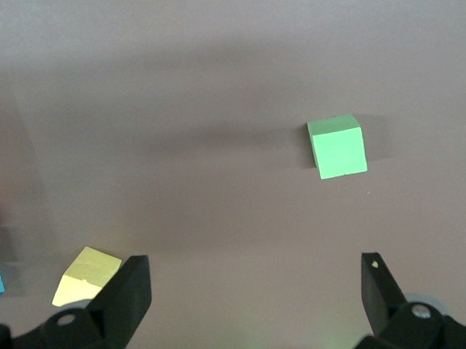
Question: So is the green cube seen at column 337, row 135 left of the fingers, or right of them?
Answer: right

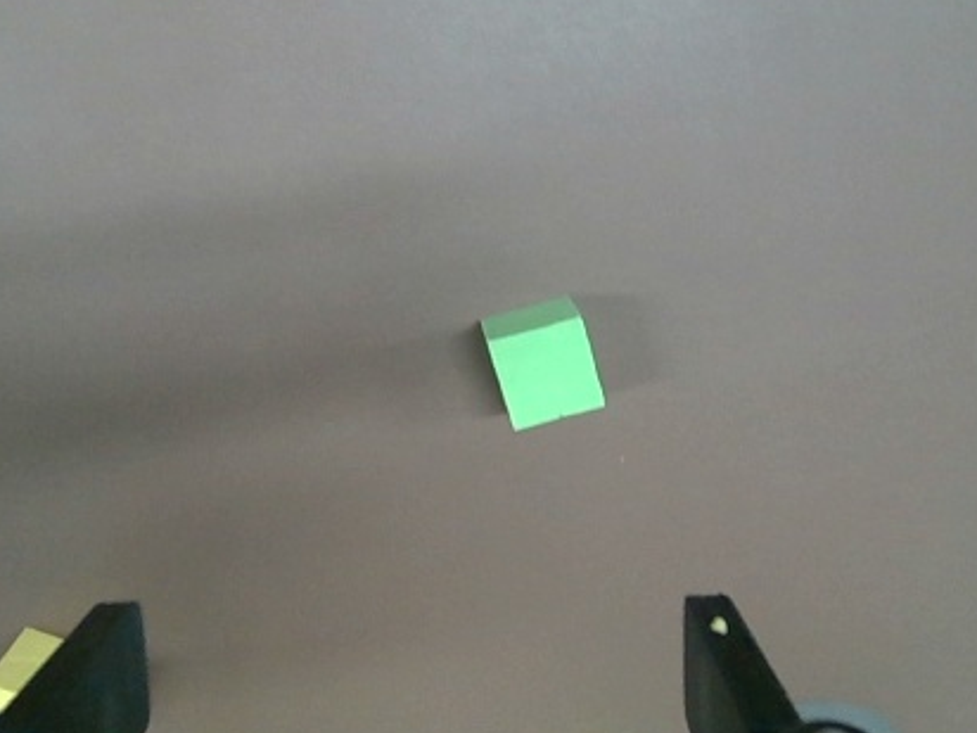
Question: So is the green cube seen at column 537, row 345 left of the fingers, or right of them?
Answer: right

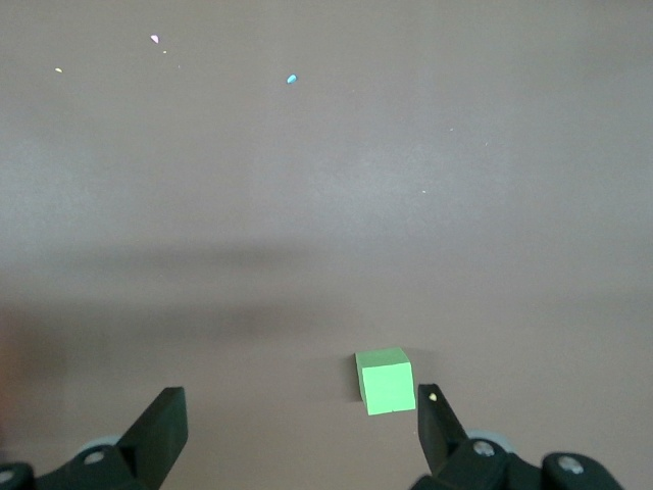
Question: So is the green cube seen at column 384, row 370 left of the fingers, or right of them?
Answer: right

